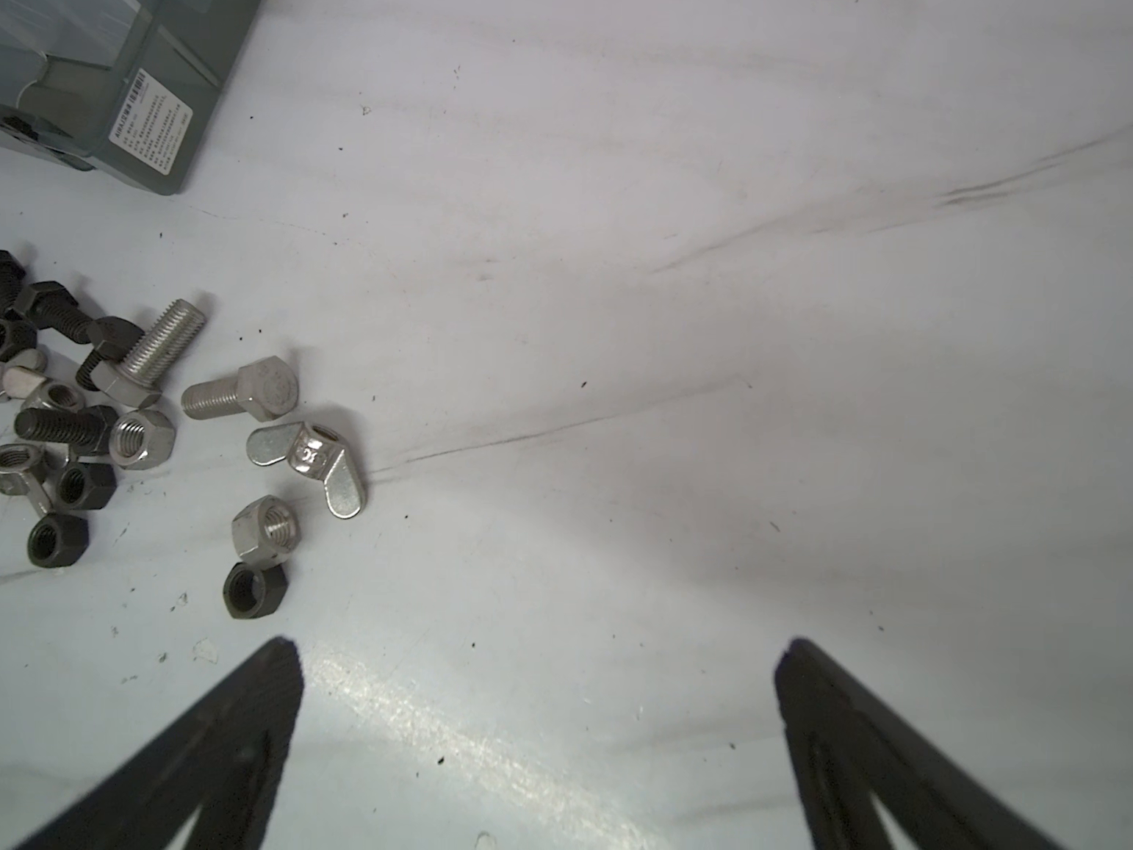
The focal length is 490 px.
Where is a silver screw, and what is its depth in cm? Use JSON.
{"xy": [260, 389], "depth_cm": 20.5}
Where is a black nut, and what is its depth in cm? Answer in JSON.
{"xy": [255, 588], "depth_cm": 21.1}
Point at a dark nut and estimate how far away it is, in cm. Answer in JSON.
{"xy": [59, 539], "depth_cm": 22.6}
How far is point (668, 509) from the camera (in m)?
0.180
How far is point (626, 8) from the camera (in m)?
0.222
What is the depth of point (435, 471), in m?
0.203
